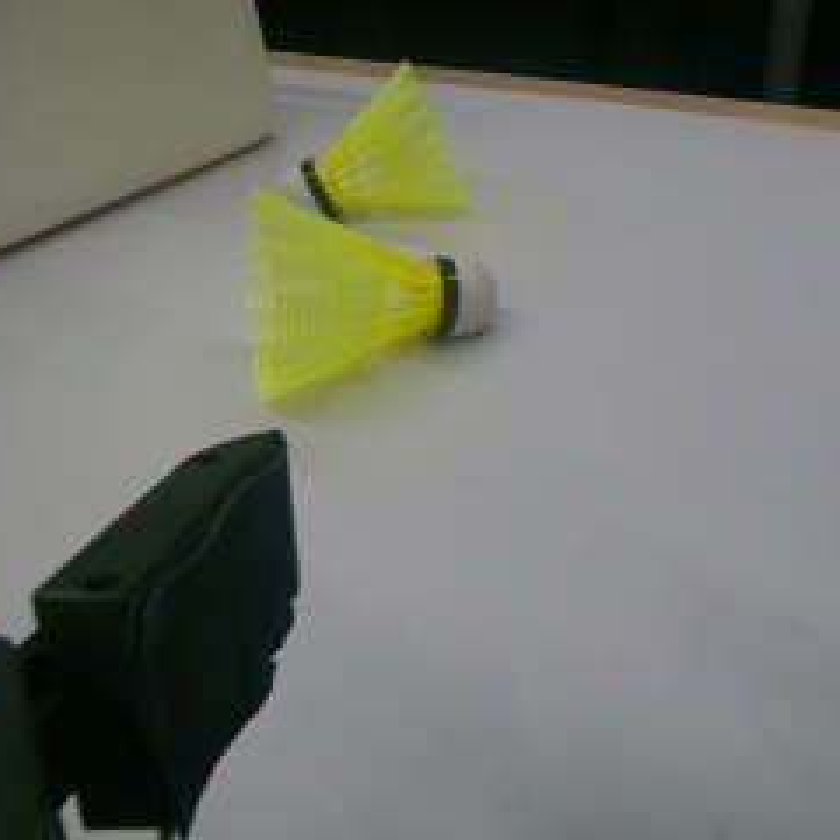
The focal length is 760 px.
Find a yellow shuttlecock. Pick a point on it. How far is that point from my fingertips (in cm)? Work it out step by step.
Where the fingertips would meet: pixel (584, 464), depth ≈ 11.2 cm
Yellow shuttlecock: pixel (348, 295), depth ≈ 23.1 cm
Forward = object depth - fingertip depth = 23.1 - 11.2 = 11.9 cm
Right of the fingertips ≈ -6.2 cm
Down from the fingertips ≈ -4.4 cm
Straight-line distance = √(forward² + right² + down²) = √(11.9² + (-6.2)² + (-4.4)²) = 14.1 cm
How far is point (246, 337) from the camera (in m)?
0.271
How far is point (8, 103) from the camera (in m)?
0.316
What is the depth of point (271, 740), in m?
0.150
